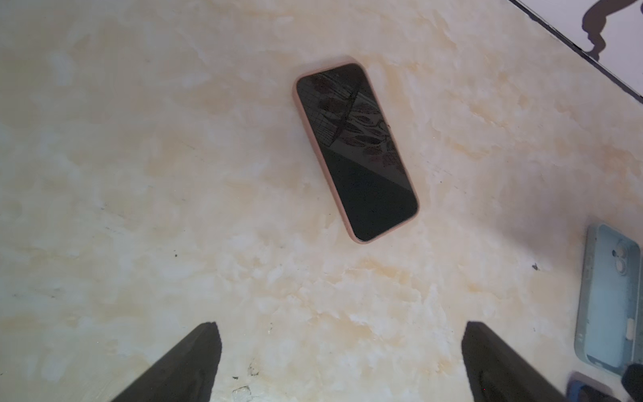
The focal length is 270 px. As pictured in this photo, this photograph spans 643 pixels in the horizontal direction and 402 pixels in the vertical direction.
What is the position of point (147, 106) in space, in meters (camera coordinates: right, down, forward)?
(-0.134, -0.069, 0.215)

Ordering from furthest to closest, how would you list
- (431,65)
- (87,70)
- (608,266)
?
(608,266) → (431,65) → (87,70)

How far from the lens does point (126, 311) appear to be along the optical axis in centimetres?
19.8

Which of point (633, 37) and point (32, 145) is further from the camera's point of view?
point (633, 37)

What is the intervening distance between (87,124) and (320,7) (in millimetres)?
218

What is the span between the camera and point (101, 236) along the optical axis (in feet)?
0.655

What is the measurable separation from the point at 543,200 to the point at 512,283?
0.334ft

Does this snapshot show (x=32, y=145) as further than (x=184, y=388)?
Yes

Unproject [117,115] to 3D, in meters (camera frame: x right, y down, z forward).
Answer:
(-0.152, -0.061, 0.210)

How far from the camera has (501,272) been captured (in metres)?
0.271

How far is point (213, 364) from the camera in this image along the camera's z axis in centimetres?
9.9

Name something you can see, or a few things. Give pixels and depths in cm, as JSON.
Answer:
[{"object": "phone", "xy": [356, 153], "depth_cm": 24.0}]

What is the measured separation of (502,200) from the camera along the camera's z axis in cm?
28.2

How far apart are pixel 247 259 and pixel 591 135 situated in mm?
443

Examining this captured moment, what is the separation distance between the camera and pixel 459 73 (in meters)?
0.288

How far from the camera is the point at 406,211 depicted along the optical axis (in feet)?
0.804

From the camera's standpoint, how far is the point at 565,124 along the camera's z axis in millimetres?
317

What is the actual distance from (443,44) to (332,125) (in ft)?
0.562
